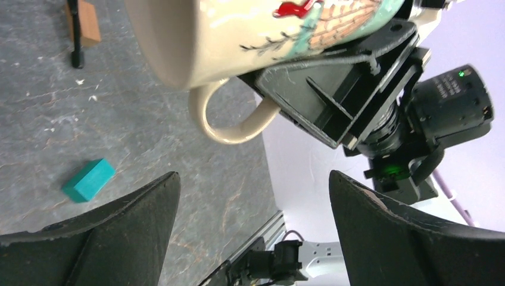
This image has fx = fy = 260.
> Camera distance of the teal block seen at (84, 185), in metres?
0.289 m
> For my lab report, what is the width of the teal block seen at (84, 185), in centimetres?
3.1 cm
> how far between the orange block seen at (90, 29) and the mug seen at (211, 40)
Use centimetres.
33.9 cm
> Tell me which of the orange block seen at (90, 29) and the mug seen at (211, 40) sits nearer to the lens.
the mug
